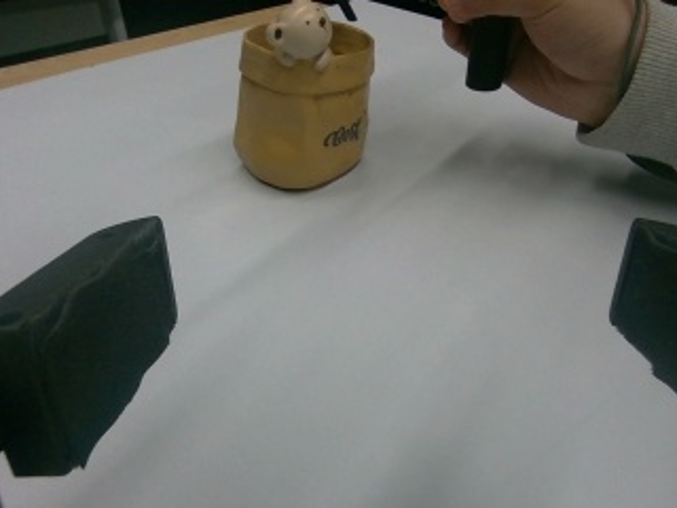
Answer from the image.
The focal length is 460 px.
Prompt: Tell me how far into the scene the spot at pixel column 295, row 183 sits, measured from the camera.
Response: 0.273 meters

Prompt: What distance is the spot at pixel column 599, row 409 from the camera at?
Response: 0.178 meters

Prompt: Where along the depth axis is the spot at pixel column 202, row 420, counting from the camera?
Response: 0.170 meters

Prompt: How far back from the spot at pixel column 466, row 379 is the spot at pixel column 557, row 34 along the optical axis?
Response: 0.056 meters

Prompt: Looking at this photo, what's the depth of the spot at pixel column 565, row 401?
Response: 0.180 meters

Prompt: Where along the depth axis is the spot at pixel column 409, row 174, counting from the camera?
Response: 0.306 meters

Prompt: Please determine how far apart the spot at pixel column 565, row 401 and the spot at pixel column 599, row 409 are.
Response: 0.013 meters

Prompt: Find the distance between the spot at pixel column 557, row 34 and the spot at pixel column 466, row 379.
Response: 0.193 meters

